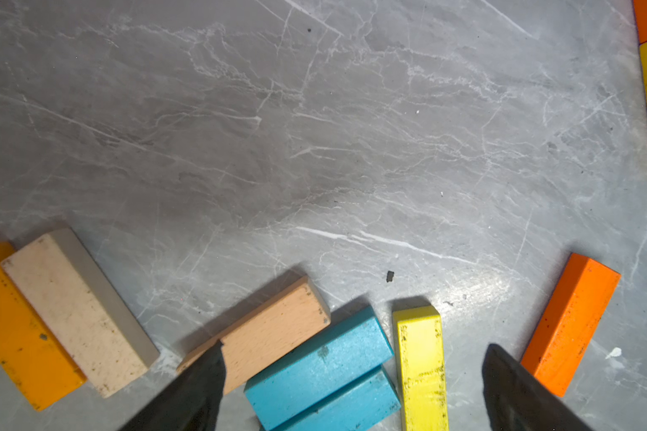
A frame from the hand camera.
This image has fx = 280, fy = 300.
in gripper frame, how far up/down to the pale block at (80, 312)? 3.3 cm down
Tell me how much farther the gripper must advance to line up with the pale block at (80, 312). 5.0 cm
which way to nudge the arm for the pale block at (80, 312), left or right left
